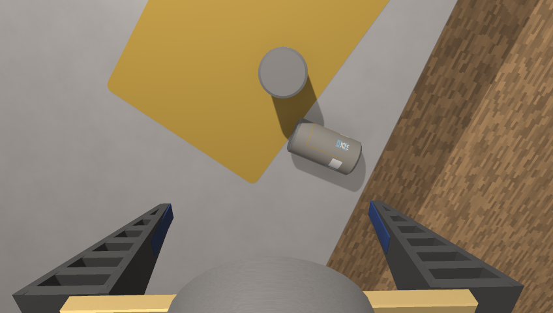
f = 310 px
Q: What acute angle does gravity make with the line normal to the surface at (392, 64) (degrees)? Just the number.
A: 0
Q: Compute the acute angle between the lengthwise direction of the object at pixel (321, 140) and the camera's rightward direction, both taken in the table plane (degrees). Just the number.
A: 22
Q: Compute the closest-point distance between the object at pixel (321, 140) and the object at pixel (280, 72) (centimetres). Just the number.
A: 5
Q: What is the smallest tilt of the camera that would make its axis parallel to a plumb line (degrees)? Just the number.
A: 17
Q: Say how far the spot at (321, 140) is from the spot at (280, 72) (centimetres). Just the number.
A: 14
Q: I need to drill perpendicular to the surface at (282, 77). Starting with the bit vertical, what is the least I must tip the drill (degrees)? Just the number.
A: 0
